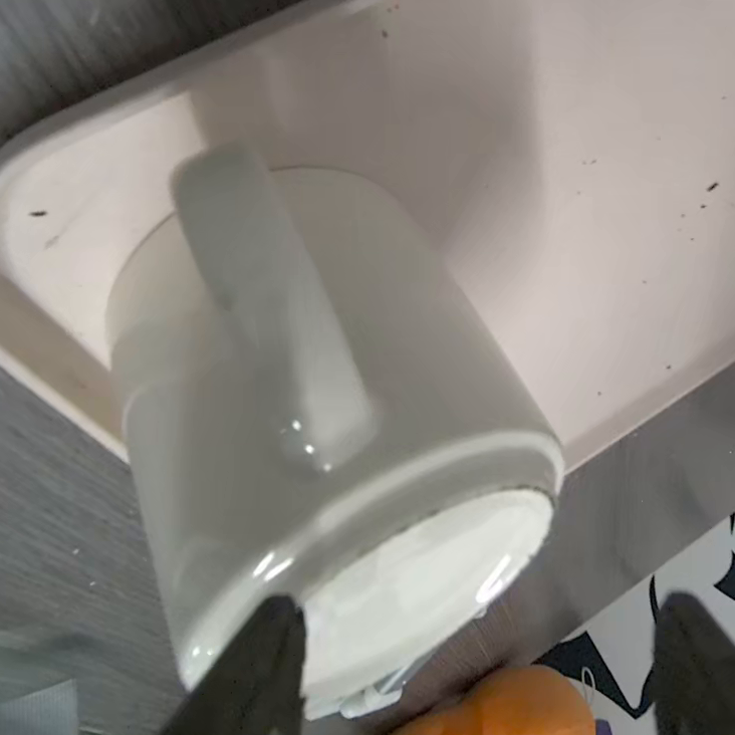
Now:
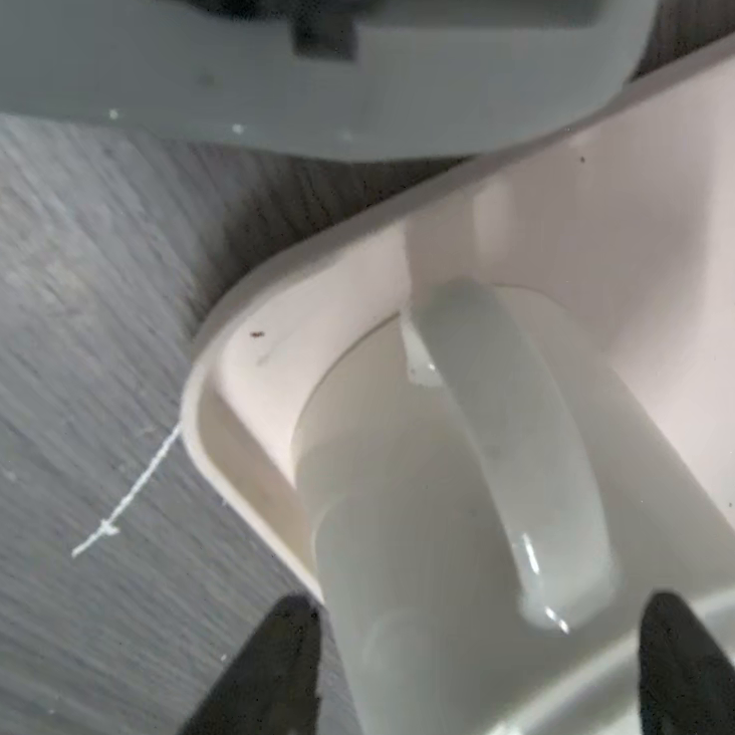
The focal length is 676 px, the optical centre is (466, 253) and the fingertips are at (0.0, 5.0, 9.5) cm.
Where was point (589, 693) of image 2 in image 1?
[354, 521]
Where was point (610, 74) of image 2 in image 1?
out of view
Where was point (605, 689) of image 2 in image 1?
[371, 517]
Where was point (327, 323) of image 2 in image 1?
[120, 204]
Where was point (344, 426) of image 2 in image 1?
[151, 310]
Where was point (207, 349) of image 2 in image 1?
out of view
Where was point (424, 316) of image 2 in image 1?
[177, 184]
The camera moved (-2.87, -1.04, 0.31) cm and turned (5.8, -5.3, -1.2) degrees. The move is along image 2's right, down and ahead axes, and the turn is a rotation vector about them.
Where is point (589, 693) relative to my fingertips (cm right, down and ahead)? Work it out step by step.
In image 1: (354, 521)
Lens distortion: small
With the camera's turn undone = (354, 521) rotated by (-5.8, 5.3, 1.2) degrees = (407, 598)
Parallax in x = 407 - 589 = -182 px
Pixels from centre = 407 - 466 = -59 px
Depth = (focal length * move right - pixels from centre * move ahead) / parallax = (676 * (-2.87) - (-59) * 0.31) / (-182) = (-1940.12 - (-18.29)) / (-182) = -1921.83 / (-182) = 10.6 cm
Right of the camera ≈ 1.9 cm
Down from the camera ≈ 6.5 cm
Offset = (right, down, depth) - fingertips = (1.9, 6.5, 10.6) - (0.0, 5.0, 9.5) = (1.9, 1.5, 1.1) cm
Would closing now pinch that exact spot? maybe
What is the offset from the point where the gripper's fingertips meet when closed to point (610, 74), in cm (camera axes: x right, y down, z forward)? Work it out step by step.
In image 1: out of view, so can't triangulate
Depth by eye ≈ 7.8 cm
Right of the camera ≈ 1.7 cm
Down from the camera ≈ -1.9 cm
Offset = (right, down, depth) - fingertips = (1.7, -1.9, 7.8) - (0.0, 5.0, 9.5) = (1.7, -6.9, -1.7) cm
Would closing now pinch that exact spot? no
